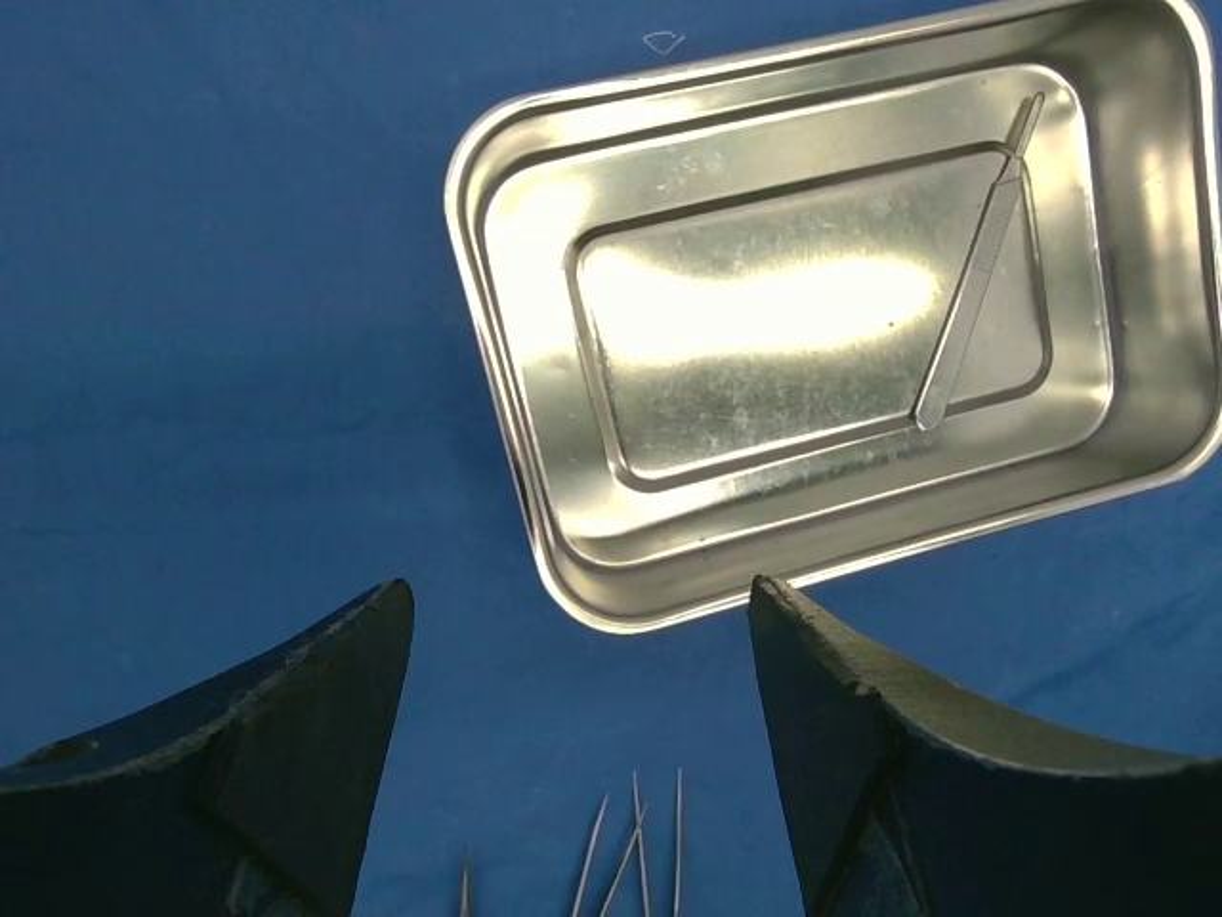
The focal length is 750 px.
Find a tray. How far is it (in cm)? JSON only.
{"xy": [518, 287], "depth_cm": 25.2}
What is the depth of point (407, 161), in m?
0.241
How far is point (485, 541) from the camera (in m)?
0.263
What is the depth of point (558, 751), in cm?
27.8
